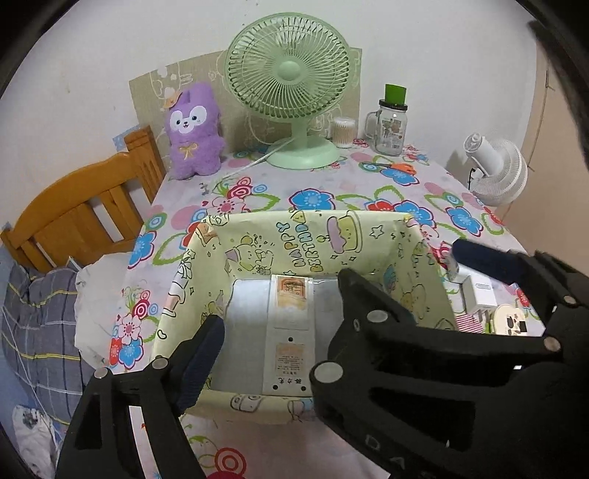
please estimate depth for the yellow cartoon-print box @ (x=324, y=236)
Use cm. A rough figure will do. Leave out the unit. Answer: 20
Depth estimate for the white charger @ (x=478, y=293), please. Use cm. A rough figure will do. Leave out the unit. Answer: 21
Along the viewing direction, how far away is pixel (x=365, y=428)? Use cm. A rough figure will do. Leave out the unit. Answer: 4
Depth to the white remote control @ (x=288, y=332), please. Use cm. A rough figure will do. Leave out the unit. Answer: 19
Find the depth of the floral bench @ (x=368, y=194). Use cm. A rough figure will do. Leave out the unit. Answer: 38
